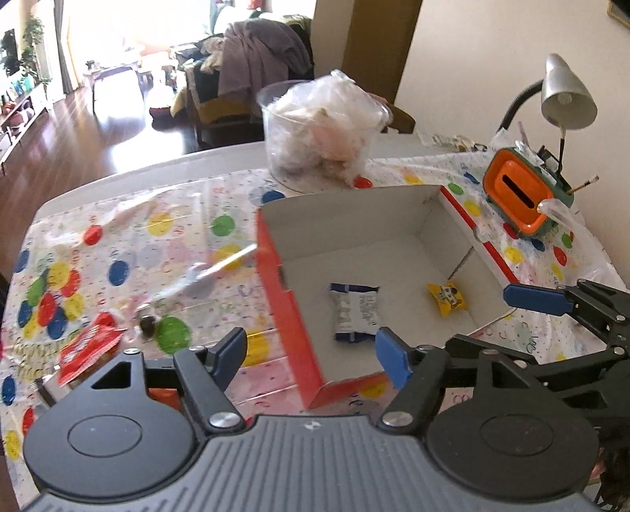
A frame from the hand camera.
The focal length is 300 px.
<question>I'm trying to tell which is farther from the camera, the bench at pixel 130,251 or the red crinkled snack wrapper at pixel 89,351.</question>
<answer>The bench is more distant.</answer>
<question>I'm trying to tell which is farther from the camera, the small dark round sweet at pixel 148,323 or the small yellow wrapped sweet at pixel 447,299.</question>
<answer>The small yellow wrapped sweet is more distant.</answer>
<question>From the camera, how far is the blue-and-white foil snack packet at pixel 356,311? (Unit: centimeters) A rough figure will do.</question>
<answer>Its depth is about 36 centimeters.</answer>
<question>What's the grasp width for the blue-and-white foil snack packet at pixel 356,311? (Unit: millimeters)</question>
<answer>Approximately 54 millimeters.</answer>
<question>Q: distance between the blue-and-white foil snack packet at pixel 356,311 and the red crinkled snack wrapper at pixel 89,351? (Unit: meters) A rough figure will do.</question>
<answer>Around 0.31 meters.</answer>
